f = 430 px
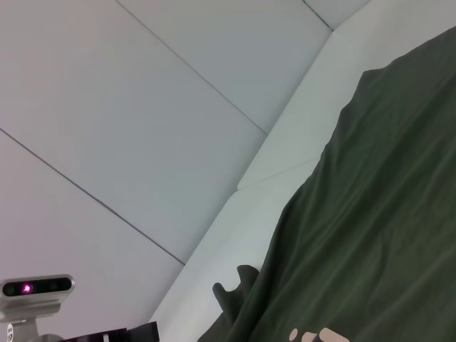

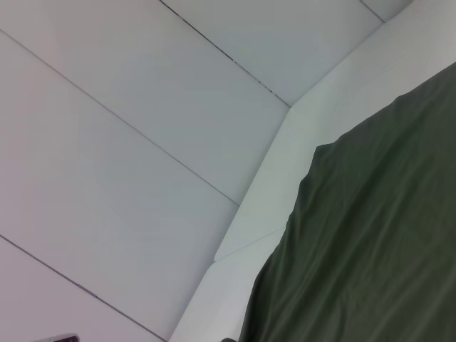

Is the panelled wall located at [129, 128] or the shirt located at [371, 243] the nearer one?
shirt
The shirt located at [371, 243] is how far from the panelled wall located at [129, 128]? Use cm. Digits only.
73.9
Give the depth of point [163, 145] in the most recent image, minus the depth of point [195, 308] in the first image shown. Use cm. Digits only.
38.4
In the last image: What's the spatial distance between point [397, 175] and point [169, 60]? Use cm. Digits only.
80.2
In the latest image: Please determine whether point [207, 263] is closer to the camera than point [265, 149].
Yes
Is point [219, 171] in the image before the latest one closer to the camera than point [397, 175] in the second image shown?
No
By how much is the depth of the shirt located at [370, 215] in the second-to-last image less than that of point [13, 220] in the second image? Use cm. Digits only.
44.7
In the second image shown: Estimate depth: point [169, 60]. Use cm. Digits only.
117.0
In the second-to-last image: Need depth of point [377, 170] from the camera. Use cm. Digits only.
50.3
